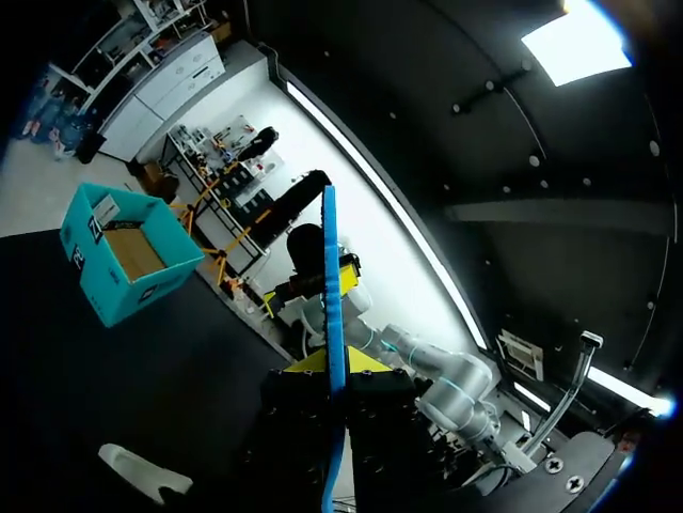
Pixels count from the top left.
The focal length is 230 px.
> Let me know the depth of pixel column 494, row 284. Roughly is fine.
3.5 meters
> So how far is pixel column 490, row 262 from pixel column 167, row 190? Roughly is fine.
5.3 meters
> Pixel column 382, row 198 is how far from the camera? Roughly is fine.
3.4 meters
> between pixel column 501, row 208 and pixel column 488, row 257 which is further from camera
pixel column 488, row 257
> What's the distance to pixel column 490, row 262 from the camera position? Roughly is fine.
3.2 meters
